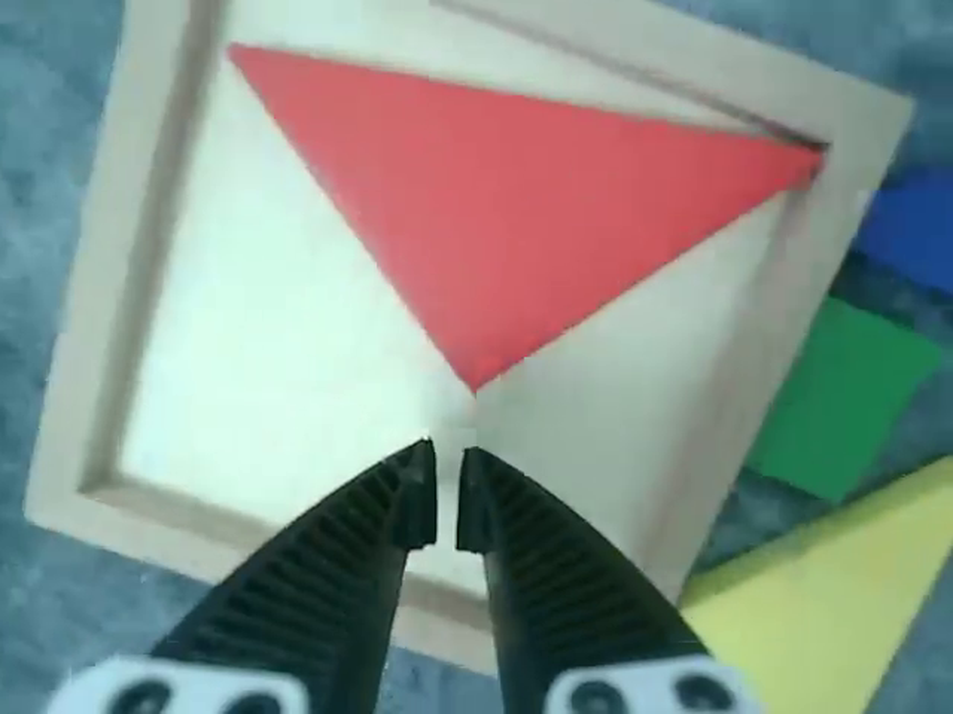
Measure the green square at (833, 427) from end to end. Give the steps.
Real span ≈ 3.5 cm
Opposite edges: (803, 488), (887, 321)
Span in pixels = √((887 - 803)² + (488 - 321)²) = 187 px
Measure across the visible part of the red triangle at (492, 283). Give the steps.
Real span ≈ 5.2 cm
Opposite edges: (474, 389), (526, 99)
Span in pixels = √((526 - 474)² + (389 - 99)²) = 295 px
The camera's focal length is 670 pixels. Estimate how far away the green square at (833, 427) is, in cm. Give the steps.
Distance from the camera = focal length × real span / span in pixels = 670 × 3.5 / 187 = 12.5 cm
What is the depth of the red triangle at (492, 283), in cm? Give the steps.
Distance from the camera = focal length × real span / span in pixels = 670 × 5.2 / 295 = 11.8 cm
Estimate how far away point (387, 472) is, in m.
0.112
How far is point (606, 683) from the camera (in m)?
0.071
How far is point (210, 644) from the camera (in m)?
0.078
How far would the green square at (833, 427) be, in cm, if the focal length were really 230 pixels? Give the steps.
Distance from the camera = focal length × real span / span in pixels = 230 × 3.5 / 187 = 4.3 cm
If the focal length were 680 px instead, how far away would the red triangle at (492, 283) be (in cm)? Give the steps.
Distance from the camera = focal length × real span / span in pixels = 680 × 5.2 / 295 = 12.0 cm
